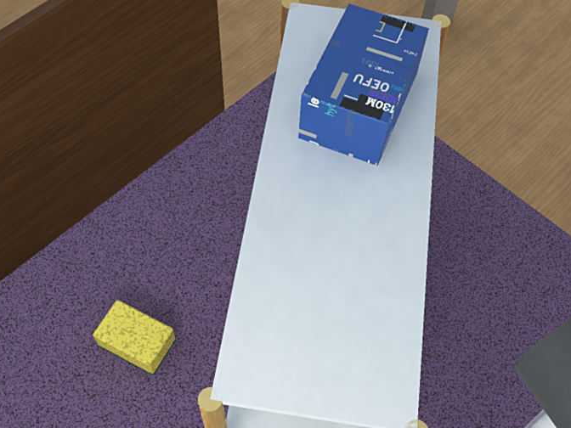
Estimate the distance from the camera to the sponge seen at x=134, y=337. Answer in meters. about 0.933 meters
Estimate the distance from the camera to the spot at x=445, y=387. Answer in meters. about 0.954 meters
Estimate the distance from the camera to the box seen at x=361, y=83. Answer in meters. about 0.665 meters
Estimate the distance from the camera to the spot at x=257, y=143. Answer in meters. about 1.138 meters
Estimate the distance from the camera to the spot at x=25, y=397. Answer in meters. about 0.932 meters
